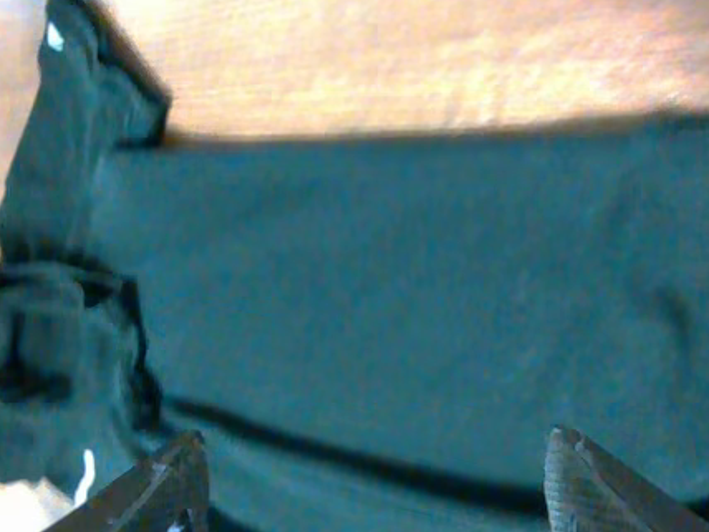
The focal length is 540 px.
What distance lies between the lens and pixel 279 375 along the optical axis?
316 millimetres

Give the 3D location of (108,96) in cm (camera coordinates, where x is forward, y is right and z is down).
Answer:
(36.9, -16.6, -11.4)

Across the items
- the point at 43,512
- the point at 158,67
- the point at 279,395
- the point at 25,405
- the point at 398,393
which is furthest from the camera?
the point at 43,512

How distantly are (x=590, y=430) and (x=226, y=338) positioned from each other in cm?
21.6

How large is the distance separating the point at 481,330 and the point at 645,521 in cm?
18.5

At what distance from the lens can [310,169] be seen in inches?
11.51

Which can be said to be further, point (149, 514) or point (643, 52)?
point (643, 52)

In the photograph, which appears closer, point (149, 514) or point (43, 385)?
point (149, 514)

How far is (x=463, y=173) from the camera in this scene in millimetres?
244

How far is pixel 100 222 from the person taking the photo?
399mm

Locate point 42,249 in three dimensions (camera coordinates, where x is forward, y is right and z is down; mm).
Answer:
(442, -252, -13)

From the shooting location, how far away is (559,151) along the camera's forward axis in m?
0.219

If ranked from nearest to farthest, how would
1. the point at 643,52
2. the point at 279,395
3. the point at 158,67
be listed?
the point at 643,52 < the point at 279,395 < the point at 158,67

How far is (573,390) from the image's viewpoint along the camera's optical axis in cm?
22.3

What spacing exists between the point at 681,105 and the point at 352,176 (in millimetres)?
148

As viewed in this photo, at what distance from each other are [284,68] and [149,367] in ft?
0.740

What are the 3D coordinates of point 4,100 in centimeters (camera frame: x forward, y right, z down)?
(48.7, -31.1, -14.7)

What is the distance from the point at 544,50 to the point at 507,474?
0.611ft

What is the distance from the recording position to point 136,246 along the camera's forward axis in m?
0.378

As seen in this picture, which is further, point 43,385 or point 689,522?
point 43,385

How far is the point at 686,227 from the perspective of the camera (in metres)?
0.195

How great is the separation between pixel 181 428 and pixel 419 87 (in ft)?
0.844

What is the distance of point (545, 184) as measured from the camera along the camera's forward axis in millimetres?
223
